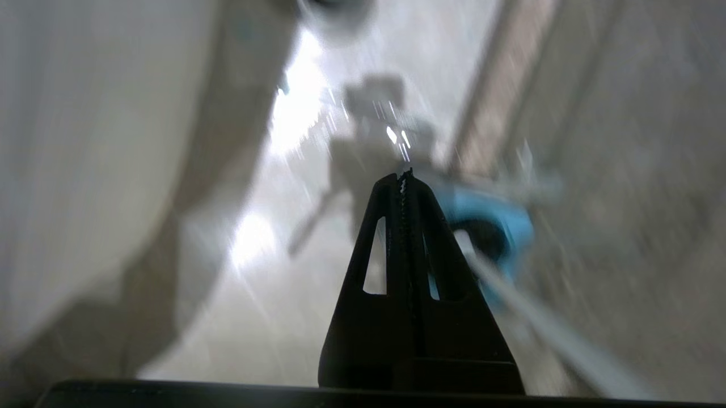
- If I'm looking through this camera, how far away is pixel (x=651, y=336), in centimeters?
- Maybe 59.2 centimeters.
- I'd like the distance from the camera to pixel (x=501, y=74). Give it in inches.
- I'd say 17.8 inches.
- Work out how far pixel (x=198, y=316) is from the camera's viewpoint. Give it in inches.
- Approximately 18.9 inches.
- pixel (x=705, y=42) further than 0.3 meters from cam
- Yes
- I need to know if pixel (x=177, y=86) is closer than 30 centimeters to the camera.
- No
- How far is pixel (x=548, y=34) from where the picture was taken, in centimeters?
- 44.5 centimeters.
